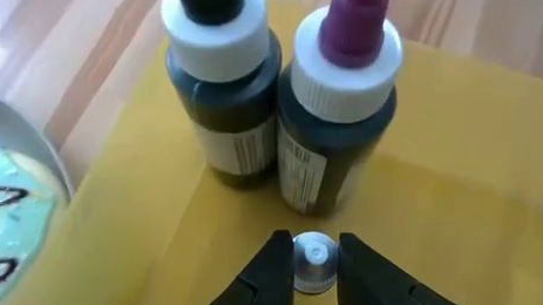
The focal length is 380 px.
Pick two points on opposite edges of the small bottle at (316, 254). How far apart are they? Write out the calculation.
True size ≈ 1.8 cm
Edge pixels: (316, 231), (316, 293)
Apparent size = 293 - 231 = 62 px
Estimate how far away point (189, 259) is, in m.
0.168
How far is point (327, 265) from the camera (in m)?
0.100
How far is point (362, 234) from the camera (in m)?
0.174
